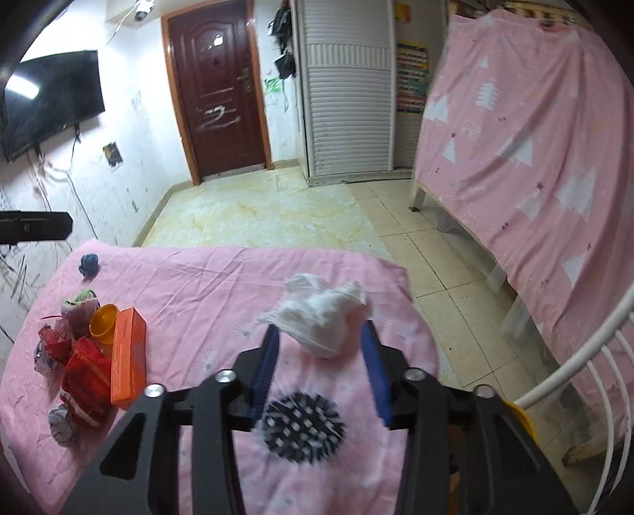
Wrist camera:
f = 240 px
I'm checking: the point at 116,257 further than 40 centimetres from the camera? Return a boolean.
False
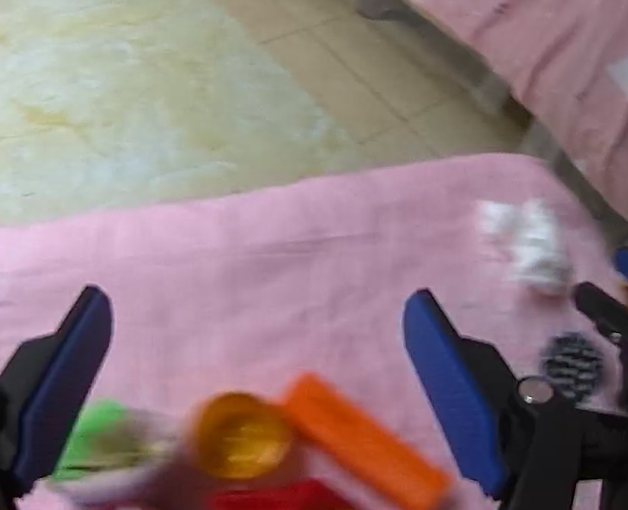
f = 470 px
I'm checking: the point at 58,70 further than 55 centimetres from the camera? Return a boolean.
True
